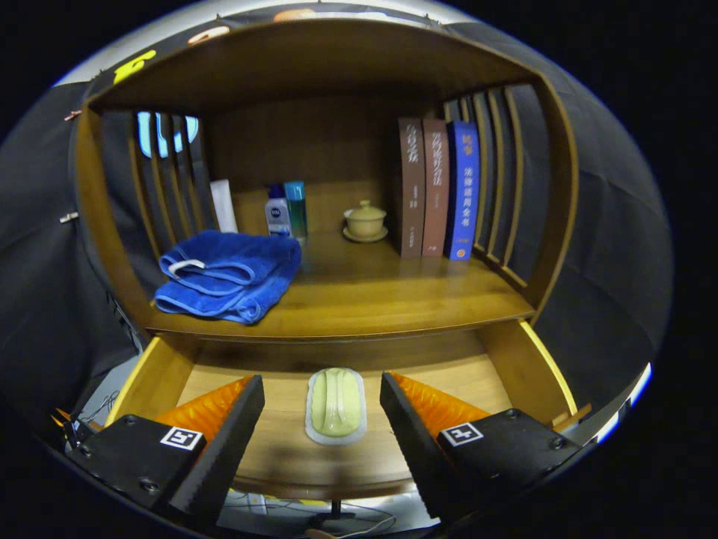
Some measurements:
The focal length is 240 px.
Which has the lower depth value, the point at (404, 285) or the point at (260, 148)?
point at (404, 285)
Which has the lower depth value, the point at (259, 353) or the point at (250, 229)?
point at (259, 353)
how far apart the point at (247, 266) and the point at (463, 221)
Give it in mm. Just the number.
329
